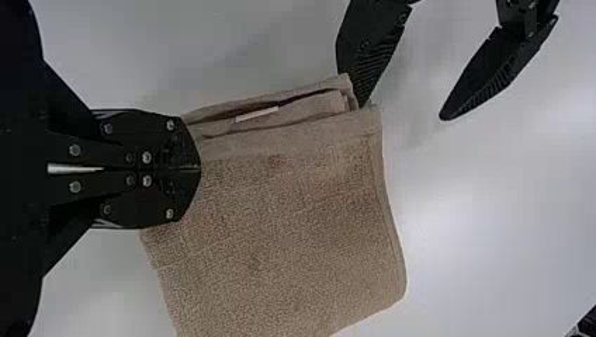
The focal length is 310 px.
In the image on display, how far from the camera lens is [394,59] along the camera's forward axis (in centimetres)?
28.1

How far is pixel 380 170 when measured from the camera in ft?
0.805

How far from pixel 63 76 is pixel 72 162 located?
11.3cm

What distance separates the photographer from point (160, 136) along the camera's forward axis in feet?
0.519

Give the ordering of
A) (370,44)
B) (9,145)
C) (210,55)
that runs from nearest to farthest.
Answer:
(9,145)
(370,44)
(210,55)

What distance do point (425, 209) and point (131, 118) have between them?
0.277 meters

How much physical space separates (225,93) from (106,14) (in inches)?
3.46

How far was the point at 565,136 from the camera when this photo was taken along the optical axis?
387mm

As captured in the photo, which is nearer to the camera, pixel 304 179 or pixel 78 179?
pixel 78 179

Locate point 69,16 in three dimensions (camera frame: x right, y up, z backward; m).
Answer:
(-0.145, 0.094, -0.188)

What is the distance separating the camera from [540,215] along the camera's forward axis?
0.386 metres

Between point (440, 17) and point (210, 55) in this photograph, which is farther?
point (440, 17)

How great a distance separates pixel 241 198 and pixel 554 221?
420mm

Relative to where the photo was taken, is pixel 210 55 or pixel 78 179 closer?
pixel 78 179

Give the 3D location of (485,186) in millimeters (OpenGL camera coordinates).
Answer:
(207, -21, -343)

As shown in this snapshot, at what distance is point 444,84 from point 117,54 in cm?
28.6

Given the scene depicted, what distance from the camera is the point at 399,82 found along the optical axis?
28.6cm

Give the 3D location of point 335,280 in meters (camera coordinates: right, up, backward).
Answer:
(0.025, -0.085, -0.229)

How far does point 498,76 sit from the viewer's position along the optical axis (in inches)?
9.38

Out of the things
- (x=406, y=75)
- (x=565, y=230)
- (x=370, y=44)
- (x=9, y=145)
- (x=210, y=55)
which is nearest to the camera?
(x=9, y=145)

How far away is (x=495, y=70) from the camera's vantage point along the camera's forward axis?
236mm

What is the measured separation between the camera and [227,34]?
0.223m

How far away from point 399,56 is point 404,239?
17.8 cm
